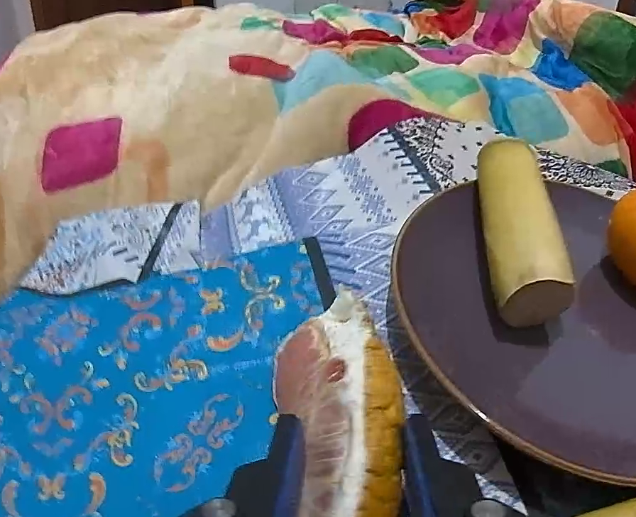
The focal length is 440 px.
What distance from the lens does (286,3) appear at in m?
1.649

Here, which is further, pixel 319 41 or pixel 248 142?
pixel 319 41

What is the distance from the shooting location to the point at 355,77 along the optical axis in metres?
0.416

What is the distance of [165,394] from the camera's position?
16.1cm

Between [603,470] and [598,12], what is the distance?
2.475ft

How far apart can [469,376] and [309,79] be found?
0.350 meters

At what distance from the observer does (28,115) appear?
16.21 inches

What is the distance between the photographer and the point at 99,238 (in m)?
0.302

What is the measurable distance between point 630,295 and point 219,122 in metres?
0.369

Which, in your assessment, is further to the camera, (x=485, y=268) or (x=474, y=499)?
(x=485, y=268)

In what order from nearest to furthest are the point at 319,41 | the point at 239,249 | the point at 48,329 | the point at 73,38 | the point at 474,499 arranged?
the point at 474,499 < the point at 48,329 < the point at 239,249 < the point at 73,38 < the point at 319,41

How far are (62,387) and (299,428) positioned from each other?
0.121 meters

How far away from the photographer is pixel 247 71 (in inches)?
18.20

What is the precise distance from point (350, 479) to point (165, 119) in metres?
0.391

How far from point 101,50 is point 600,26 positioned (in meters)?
0.747

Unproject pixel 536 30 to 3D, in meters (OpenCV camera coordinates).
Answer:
(0.370, -0.420, 0.630)

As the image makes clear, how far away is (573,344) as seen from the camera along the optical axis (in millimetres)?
166

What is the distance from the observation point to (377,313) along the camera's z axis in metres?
0.191

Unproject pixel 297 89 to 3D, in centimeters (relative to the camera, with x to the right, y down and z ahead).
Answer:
(-2.2, -16.9, 41.5)

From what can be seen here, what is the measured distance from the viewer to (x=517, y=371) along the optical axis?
157mm

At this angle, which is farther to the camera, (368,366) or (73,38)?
(73,38)

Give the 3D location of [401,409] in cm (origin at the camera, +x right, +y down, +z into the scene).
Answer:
(2.3, 4.2, 11.6)

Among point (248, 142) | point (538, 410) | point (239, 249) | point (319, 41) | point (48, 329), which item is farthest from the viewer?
point (319, 41)
